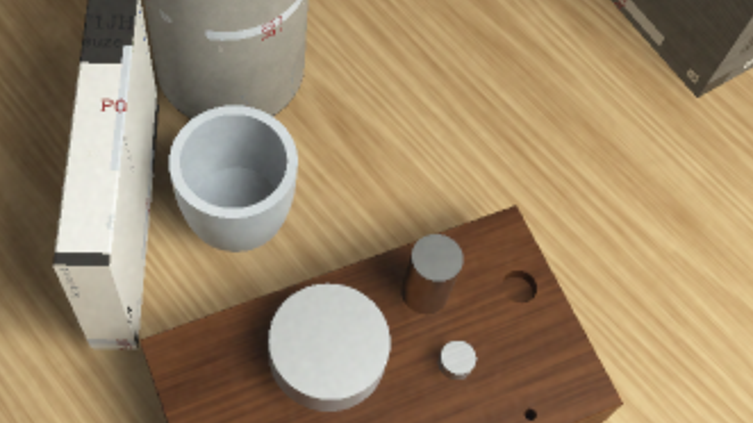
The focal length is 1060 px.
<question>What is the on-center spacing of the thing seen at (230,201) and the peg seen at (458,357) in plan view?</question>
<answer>4.5 in.</answer>
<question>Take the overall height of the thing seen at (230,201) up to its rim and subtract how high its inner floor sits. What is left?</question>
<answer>1.5 in.</answer>
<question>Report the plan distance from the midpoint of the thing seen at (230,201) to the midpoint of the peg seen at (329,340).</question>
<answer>3.3 in.</answer>
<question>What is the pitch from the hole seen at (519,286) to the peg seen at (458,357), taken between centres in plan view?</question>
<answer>1.6 in.</answer>
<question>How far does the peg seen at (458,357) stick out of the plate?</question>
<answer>0.3 in.</answer>
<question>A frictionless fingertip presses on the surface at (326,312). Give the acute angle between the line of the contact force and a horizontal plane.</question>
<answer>90°.</answer>
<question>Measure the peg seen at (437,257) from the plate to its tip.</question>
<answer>1.3 in.</answer>
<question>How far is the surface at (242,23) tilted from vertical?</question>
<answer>0°.</answer>
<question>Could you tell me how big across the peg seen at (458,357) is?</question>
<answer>0.5 in.</answer>
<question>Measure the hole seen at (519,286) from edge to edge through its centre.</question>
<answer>0.5 in.</answer>
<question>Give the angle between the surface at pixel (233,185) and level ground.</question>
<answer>0°.</answer>
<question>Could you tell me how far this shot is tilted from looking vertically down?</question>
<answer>26°.</answer>
